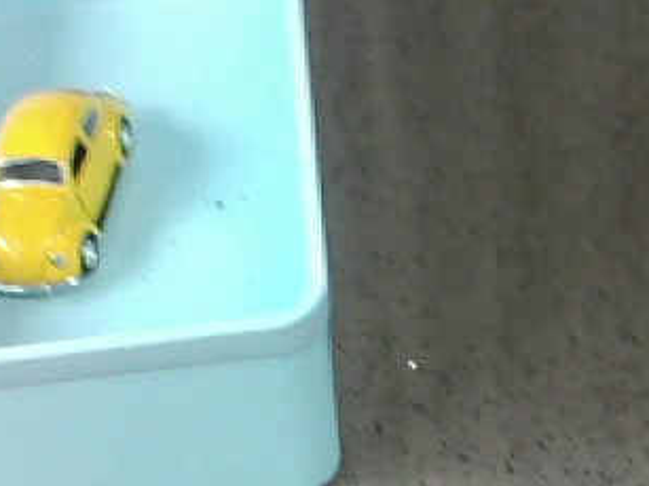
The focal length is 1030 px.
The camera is 12 in above the floor.
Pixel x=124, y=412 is 3 in above the floor.
